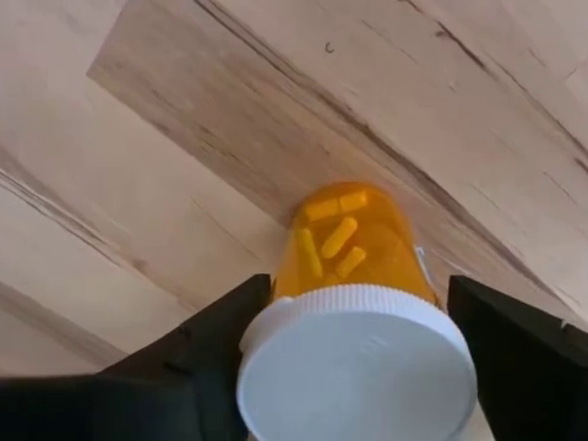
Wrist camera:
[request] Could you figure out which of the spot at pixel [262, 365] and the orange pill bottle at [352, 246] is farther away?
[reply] orange pill bottle at [352, 246]
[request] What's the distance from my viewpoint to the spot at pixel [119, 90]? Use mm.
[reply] 117
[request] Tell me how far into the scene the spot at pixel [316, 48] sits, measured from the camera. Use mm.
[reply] 106
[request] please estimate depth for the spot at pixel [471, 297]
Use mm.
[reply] 88
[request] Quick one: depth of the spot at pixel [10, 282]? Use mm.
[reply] 153
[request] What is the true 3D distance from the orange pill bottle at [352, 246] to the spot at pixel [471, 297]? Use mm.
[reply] 30
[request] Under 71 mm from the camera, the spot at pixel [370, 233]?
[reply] No
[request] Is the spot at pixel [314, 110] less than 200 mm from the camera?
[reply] Yes
